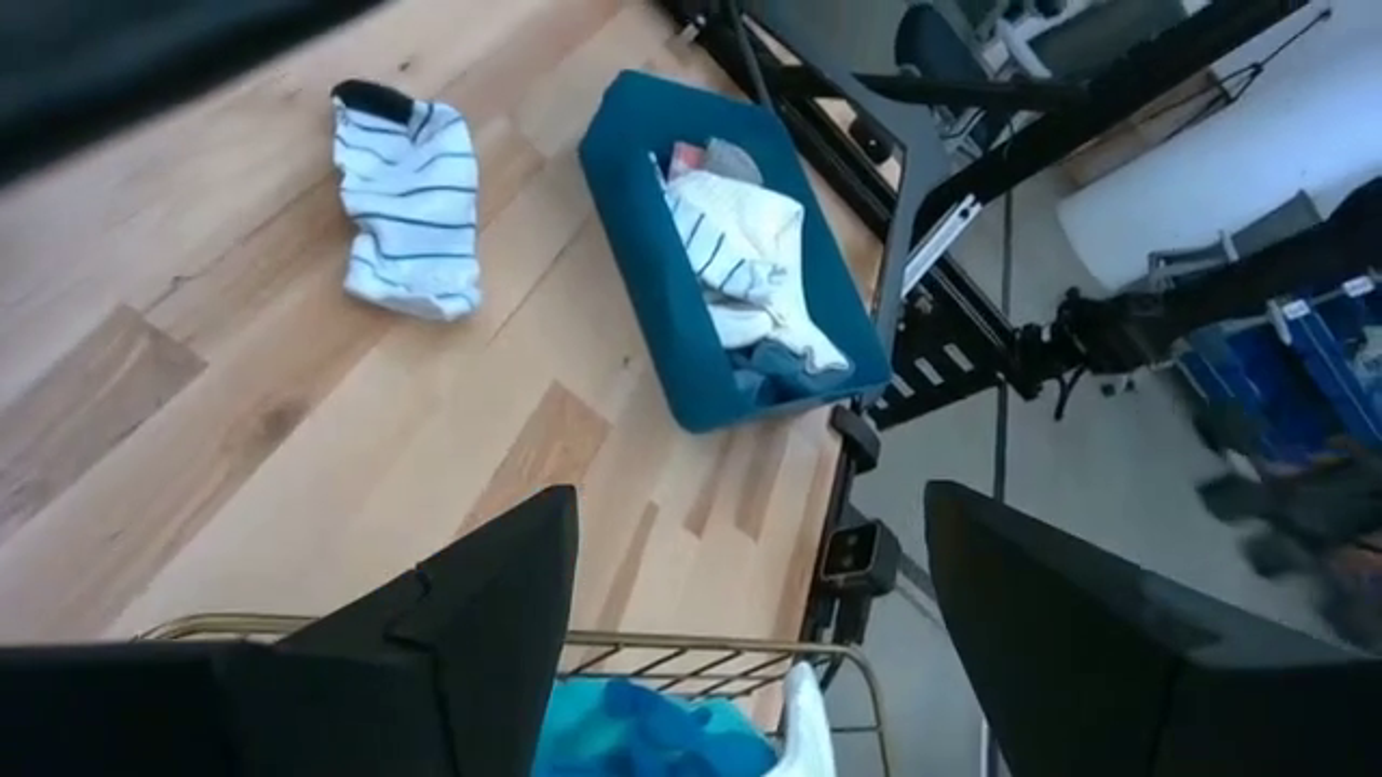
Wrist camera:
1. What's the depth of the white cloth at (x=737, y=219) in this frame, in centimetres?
50.8 cm
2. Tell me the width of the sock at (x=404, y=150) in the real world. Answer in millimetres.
71 mm
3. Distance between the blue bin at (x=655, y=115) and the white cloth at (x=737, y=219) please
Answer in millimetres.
100 mm
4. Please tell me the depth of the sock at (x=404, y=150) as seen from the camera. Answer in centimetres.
39.9 cm
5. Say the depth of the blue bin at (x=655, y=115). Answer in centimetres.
51.7 cm
